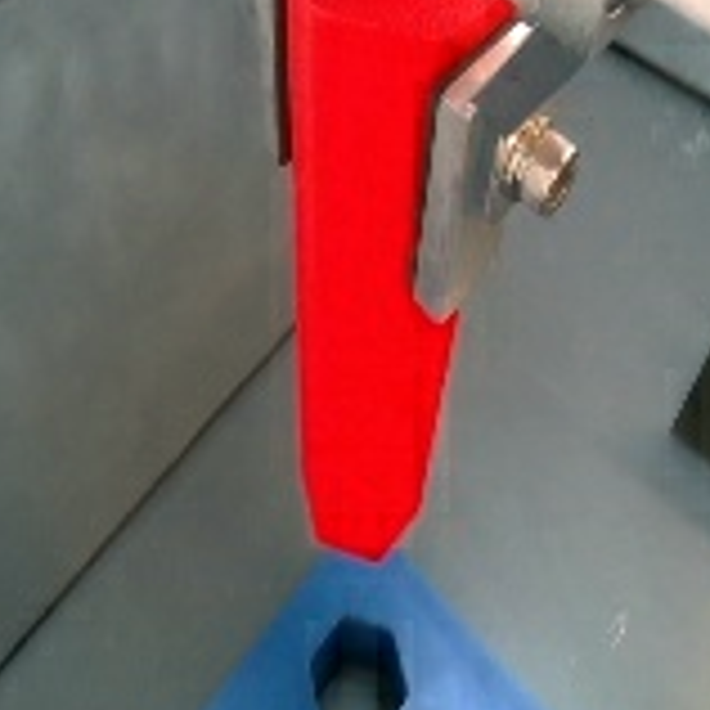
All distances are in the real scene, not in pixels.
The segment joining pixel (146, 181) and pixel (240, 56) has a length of 8.6 centimetres.
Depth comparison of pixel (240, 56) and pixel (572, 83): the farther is pixel (572, 83).
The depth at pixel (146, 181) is 39.5 centimetres.
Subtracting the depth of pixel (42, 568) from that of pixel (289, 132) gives -21.3 centimetres.
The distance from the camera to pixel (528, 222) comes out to 50.0 centimetres.
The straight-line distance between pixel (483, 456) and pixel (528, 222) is 14.8 centimetres.
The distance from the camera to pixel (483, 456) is 41.9 centimetres.
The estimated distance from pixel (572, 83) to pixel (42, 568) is 46.8 centimetres.
